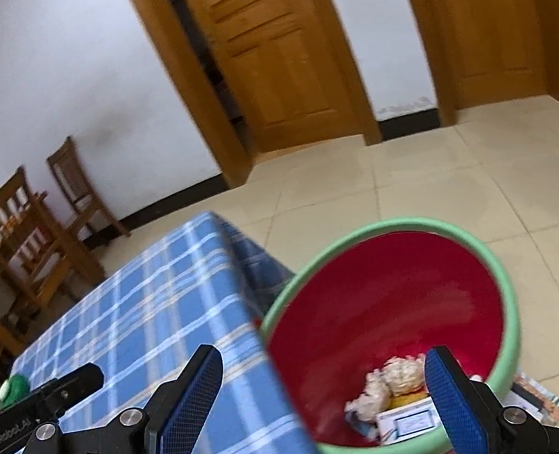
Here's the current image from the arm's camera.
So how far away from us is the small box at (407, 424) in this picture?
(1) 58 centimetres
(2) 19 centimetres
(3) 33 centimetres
3
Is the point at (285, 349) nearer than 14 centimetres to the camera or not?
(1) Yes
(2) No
2
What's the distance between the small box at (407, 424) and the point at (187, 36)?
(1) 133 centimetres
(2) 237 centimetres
2
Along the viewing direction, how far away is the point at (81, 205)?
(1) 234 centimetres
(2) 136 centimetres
1
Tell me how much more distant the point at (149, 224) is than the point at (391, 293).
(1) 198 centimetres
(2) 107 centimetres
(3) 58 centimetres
1
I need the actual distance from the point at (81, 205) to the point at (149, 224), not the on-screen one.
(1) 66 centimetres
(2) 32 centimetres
1
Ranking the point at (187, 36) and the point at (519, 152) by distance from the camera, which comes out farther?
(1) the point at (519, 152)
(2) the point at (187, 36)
2
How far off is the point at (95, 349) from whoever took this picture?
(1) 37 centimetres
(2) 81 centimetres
1
